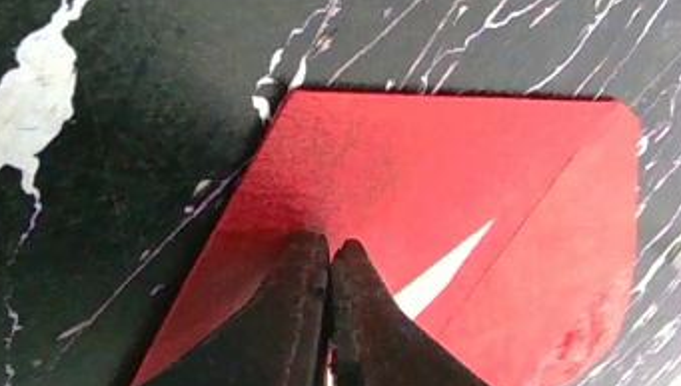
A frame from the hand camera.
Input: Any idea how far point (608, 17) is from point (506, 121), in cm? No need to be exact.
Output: approx. 3 cm
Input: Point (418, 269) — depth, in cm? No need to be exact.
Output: approx. 19 cm
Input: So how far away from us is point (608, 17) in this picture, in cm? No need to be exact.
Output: approx. 17 cm
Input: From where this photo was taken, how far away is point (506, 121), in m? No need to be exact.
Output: approx. 0.17 m
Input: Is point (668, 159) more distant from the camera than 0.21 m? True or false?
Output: true
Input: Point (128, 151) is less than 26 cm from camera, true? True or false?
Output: true
